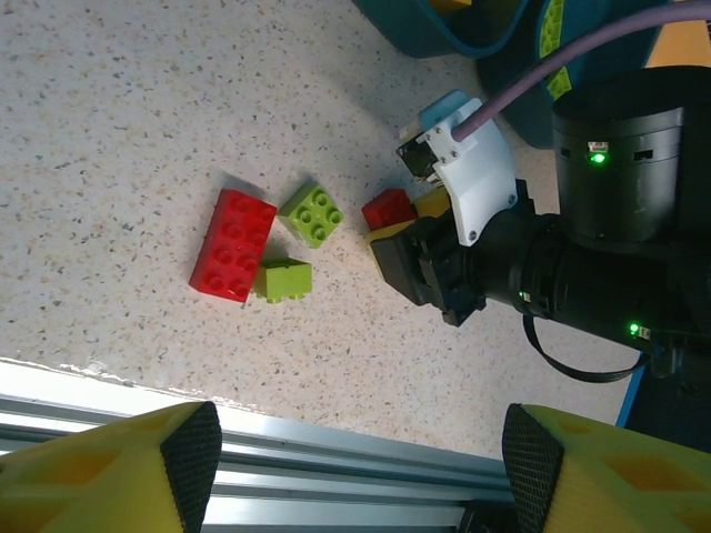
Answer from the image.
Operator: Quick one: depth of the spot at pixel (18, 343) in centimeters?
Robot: about 21.9 centimetres
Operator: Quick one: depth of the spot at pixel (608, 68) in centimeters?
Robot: about 44.5 centimetres
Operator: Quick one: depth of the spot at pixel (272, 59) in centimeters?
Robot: about 27.3 centimetres
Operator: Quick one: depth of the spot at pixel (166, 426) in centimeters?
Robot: about 7.5 centimetres
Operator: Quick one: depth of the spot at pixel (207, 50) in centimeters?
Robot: about 25.0 centimetres
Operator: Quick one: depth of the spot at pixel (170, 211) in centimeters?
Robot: about 25.2 centimetres
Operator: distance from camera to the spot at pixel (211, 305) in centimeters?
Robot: about 27.6 centimetres
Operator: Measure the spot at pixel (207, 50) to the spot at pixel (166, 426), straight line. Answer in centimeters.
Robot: about 23.8 centimetres
